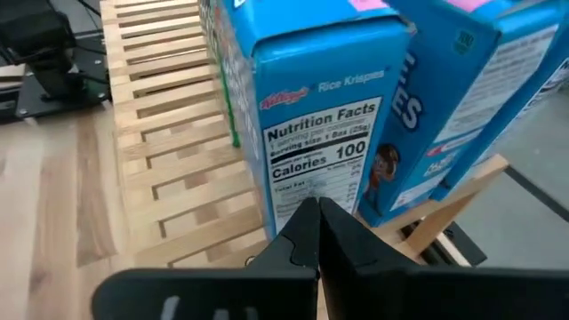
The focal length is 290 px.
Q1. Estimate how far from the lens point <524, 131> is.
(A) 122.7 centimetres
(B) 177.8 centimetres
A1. B

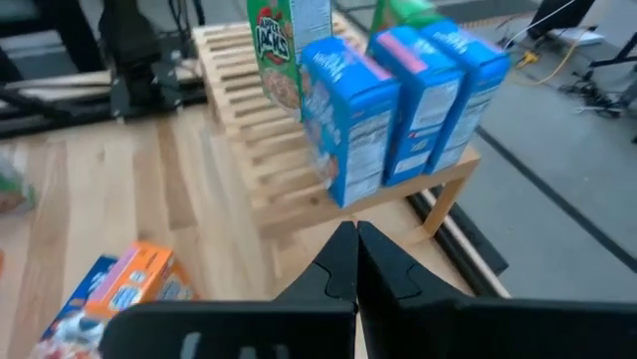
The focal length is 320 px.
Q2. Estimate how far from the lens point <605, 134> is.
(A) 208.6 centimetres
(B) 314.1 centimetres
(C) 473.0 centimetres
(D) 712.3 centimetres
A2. A

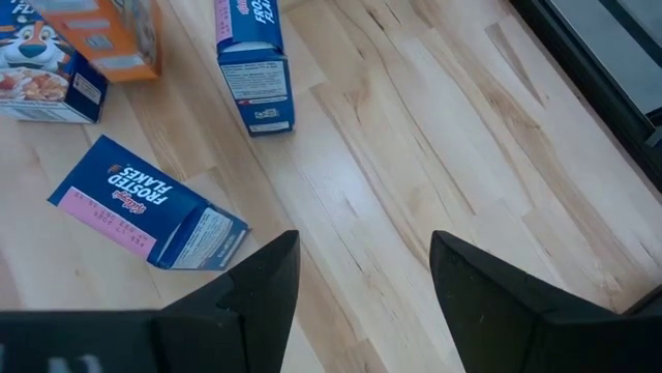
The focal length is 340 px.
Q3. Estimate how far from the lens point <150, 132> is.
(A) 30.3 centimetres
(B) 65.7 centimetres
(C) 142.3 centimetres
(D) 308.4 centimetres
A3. A

